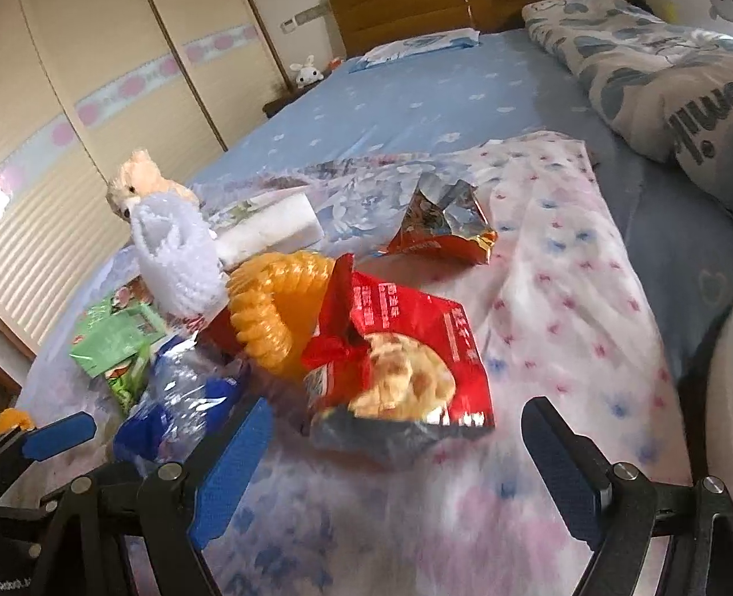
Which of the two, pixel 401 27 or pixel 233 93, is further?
pixel 233 93

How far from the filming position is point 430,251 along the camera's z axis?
0.210 meters

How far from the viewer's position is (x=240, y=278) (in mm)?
163

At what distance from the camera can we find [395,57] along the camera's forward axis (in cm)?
144.0

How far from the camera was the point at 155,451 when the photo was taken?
0.138m

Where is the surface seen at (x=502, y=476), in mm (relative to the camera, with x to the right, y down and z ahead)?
(51, 68, 115)

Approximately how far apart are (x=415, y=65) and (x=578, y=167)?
1.299 metres

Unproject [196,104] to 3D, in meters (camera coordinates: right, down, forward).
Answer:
(-1.001, -1.109, 1.644)

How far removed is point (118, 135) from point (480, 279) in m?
1.818

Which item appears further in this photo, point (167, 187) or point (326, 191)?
point (167, 187)

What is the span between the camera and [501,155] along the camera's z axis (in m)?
0.287

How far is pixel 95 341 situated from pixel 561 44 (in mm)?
1197

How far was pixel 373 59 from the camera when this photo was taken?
1.534 metres

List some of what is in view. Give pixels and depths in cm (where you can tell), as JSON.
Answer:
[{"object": "torn foil wrapper", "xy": [438, 225], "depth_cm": 19.4}, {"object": "orange net", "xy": [278, 310]}, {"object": "red snack bag", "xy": [404, 356], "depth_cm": 12.8}]

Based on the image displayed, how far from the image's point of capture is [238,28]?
1768 millimetres

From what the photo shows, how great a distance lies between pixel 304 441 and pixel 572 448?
12.4 centimetres

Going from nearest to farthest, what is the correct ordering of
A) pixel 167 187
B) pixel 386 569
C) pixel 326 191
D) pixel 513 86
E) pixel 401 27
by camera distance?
pixel 386 569, pixel 326 191, pixel 167 187, pixel 513 86, pixel 401 27

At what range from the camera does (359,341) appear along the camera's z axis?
5.13 inches
